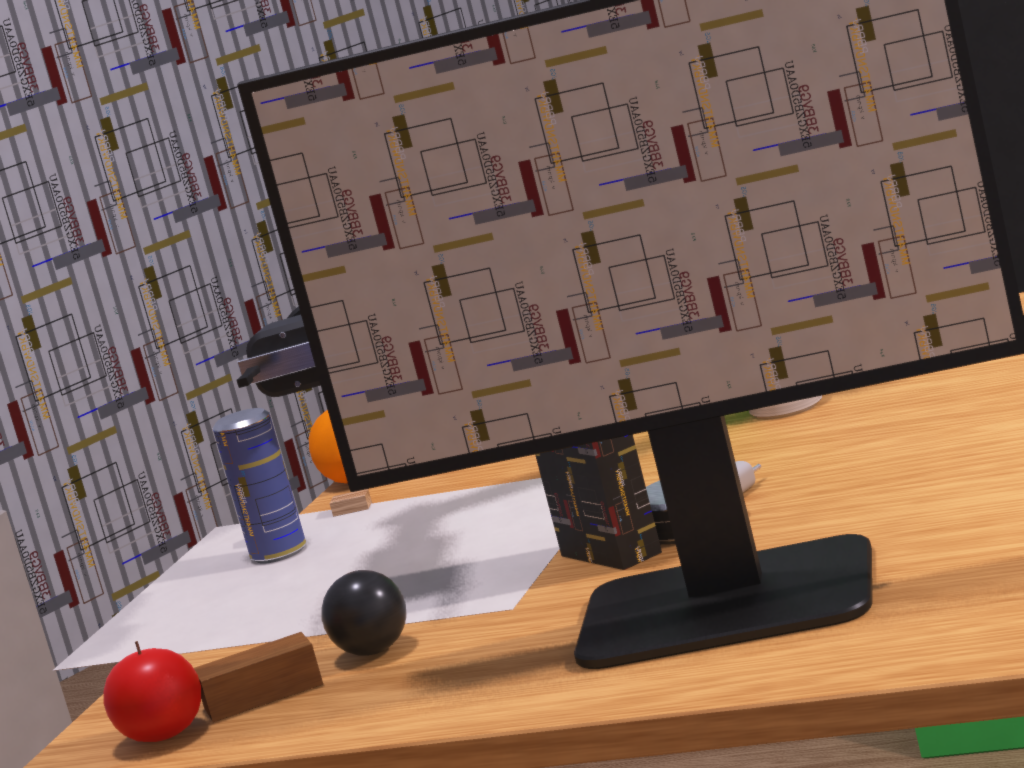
* **camera depth of the monitor located at x=641, y=259:** 1.85 m
* **relative depth the can located at x=259, y=485 wrt the ball located at x=363, y=612:** 0.33 m
* **dist the block located at x=258, y=676 to the ball located at x=363, y=612:** 0.09 m
* **the block located at x=258, y=676 distance to camera:** 1.96 m
* **the spot at pixel x=248, y=501 camera range:** 2.32 m
